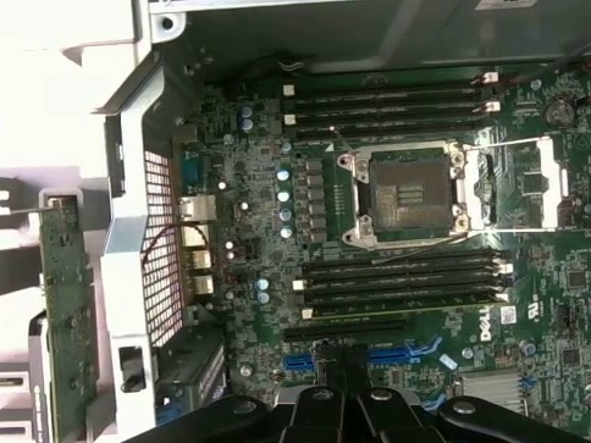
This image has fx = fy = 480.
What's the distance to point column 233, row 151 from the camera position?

It's 351 mm away.

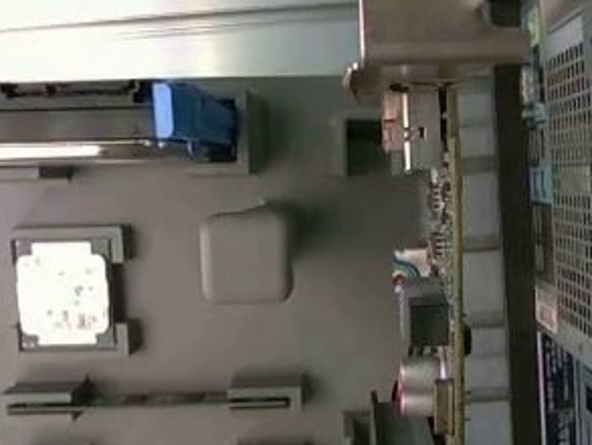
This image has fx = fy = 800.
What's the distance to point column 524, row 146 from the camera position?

It's 376 mm away.

